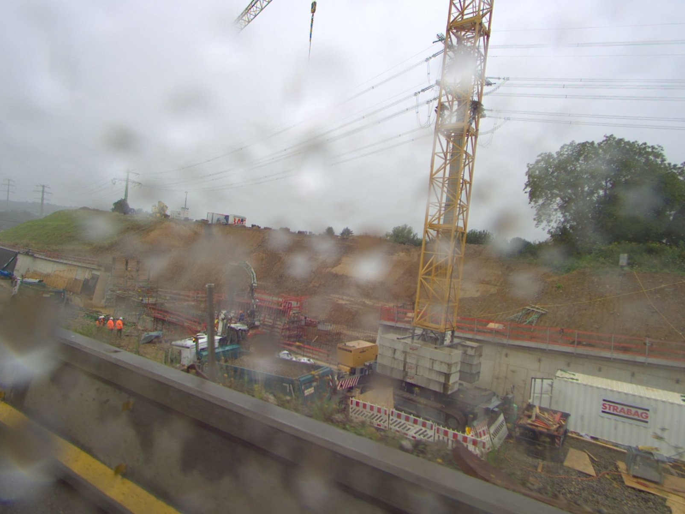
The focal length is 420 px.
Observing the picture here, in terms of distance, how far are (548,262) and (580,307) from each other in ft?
47.0

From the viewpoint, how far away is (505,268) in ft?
172

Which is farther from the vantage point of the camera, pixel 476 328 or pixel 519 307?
pixel 519 307

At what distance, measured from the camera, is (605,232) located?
1886 inches

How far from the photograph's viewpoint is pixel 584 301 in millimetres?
34837

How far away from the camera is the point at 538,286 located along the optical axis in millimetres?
37614

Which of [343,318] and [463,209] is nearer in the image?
[463,209]

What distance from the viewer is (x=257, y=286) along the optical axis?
289cm

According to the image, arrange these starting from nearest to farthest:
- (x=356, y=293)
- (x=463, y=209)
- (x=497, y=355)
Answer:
(x=463, y=209) < (x=497, y=355) < (x=356, y=293)

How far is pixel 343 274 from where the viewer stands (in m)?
66.1

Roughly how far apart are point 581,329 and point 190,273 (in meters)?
35.0

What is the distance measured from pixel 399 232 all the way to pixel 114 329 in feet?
178

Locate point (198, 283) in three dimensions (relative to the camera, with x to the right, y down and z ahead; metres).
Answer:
(-0.90, 0.16, 2.60)

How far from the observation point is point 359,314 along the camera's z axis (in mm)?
52390

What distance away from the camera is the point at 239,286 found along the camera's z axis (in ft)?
9.61

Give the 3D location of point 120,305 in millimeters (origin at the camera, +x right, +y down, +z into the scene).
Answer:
(-30912, 6501, 57289)

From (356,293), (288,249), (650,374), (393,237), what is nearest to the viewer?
(288,249)

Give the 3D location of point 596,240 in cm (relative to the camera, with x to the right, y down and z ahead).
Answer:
(2762, -174, 4748)

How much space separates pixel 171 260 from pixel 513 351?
31.6m

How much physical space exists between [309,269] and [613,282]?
40075mm

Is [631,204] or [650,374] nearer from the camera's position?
[650,374]

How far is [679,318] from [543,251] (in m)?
24.3

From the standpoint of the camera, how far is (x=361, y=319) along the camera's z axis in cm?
5104
